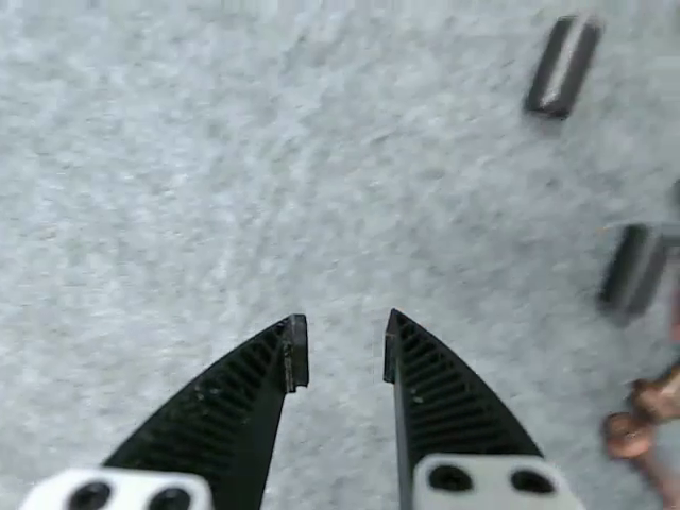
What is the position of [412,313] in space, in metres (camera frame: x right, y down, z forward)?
(0.033, 0.025, 0.184)

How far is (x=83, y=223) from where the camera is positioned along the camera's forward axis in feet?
0.587

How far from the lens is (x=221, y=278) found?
7.16 inches

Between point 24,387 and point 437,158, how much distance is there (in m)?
0.180

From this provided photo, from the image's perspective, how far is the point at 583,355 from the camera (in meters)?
0.190

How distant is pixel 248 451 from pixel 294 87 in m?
0.126

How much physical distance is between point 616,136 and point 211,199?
0.151 meters

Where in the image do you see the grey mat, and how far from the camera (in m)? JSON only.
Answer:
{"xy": [160, 159], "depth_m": 0.176}

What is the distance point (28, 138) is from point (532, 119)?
0.598 feet

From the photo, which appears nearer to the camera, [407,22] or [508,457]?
[508,457]

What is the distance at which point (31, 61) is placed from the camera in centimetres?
17.1

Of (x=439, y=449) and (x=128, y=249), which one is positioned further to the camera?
(x=128, y=249)

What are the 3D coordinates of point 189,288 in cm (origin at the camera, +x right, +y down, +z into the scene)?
(-5.2, 1.5, 18.2)

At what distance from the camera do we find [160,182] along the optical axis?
0.177 meters

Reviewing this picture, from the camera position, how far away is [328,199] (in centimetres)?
17.8

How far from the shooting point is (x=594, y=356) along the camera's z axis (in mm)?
190

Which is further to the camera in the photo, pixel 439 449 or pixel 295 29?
pixel 295 29

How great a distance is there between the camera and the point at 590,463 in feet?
0.649
